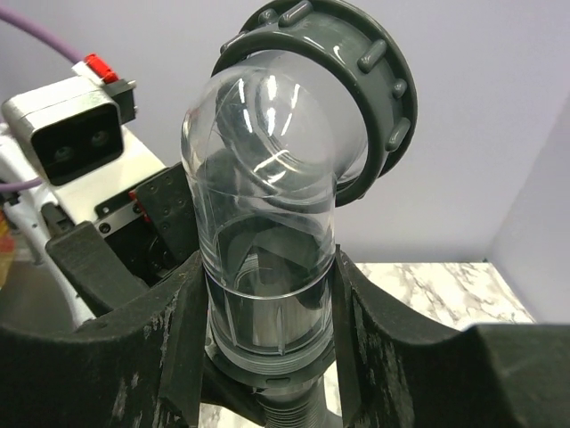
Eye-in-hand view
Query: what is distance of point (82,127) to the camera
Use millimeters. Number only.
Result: 163
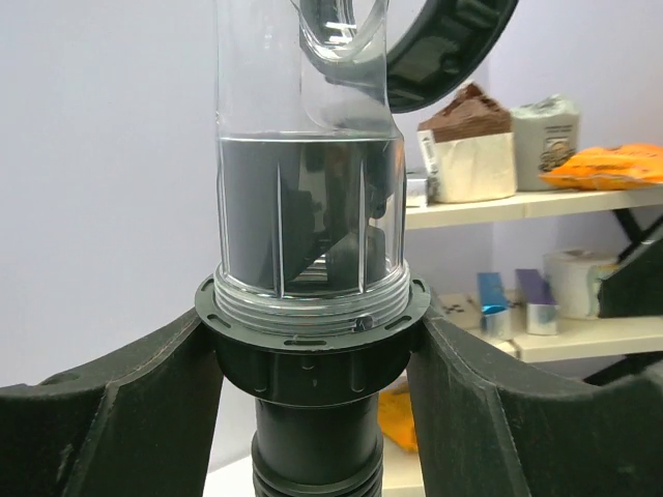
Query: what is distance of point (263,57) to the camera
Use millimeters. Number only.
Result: 86
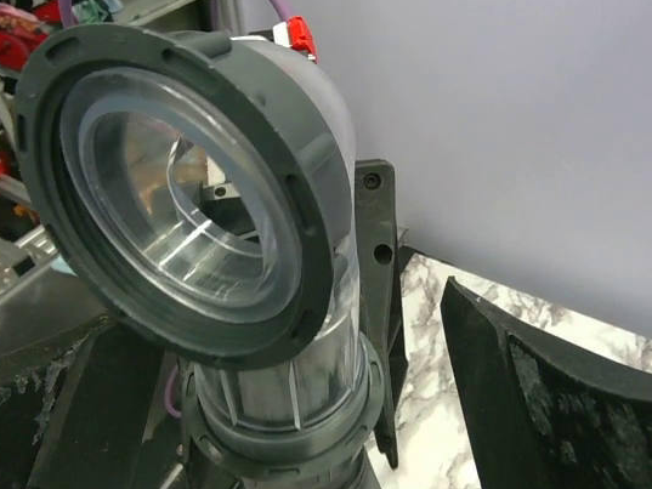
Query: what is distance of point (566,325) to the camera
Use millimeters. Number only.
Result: 674
